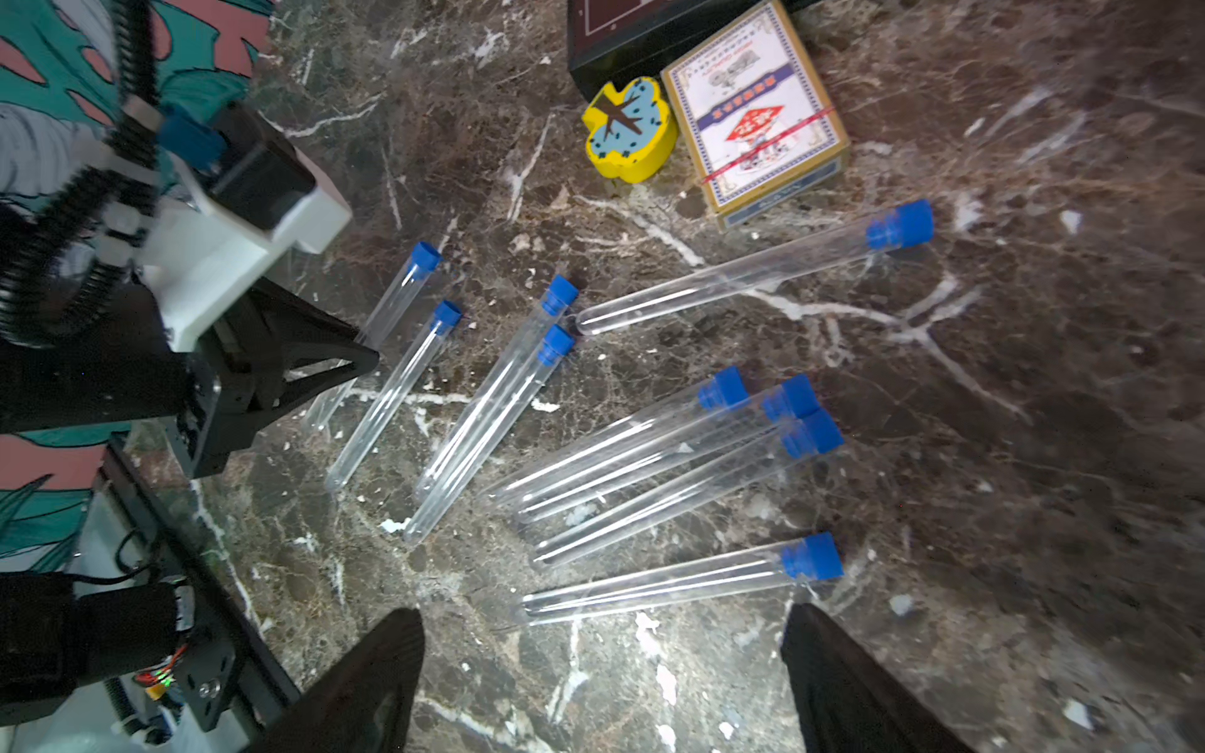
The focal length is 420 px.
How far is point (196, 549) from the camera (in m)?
0.397
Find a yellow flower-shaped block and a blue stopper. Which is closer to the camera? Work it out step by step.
Yellow flower-shaped block: at (629, 130), depth: about 23.1 cm
Blue stopper: at (812, 556), depth: about 16.3 cm
Comparison: 16.3 < 23.1
Answer: blue stopper
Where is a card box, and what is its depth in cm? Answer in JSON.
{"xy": [757, 112], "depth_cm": 19.6}
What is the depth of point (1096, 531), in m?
0.140
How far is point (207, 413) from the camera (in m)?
0.187
